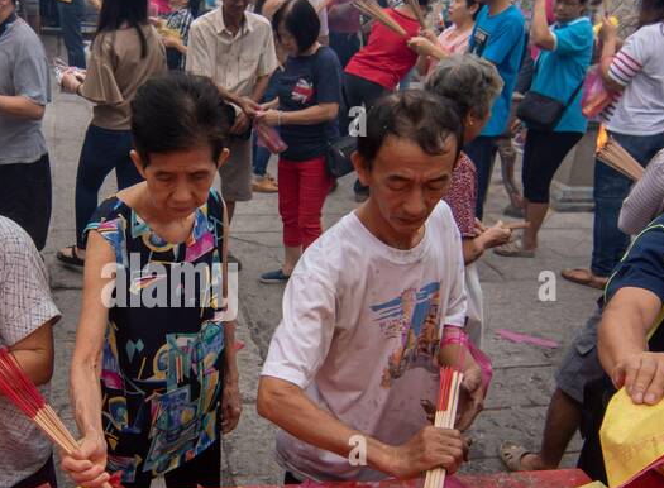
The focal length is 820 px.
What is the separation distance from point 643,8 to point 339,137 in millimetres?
2118

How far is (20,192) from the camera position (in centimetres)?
449

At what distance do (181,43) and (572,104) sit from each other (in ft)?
11.9

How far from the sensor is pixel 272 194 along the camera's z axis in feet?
26.3

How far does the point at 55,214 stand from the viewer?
6723 mm

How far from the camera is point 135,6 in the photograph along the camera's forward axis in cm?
499

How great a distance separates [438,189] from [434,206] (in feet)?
0.26

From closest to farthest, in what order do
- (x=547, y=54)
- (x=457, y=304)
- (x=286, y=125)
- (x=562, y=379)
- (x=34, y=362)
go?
(x=34, y=362) < (x=457, y=304) < (x=562, y=379) < (x=286, y=125) < (x=547, y=54)

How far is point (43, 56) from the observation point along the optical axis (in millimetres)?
4683

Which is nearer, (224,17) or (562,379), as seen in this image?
(562,379)

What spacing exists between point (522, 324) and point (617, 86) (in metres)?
1.62

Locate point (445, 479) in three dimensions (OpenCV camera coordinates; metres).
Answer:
(0.28, 0.60, 2.10)

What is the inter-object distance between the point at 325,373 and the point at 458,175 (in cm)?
165

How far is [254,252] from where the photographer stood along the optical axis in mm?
6350

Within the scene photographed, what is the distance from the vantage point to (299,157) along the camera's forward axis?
522 centimetres

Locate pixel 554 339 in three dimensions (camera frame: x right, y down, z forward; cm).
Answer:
(132, 61, 538)

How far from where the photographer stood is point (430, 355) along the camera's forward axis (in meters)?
2.41

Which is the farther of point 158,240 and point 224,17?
point 224,17

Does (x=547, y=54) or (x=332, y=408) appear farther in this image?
(x=547, y=54)

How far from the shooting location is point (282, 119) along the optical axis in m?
5.09

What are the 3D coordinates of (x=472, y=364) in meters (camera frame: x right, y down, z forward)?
(0.37, 0.34, 2.36)

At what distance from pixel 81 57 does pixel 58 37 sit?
8.42ft

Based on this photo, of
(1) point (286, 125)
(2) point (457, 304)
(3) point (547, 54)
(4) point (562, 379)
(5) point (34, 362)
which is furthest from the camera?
(3) point (547, 54)
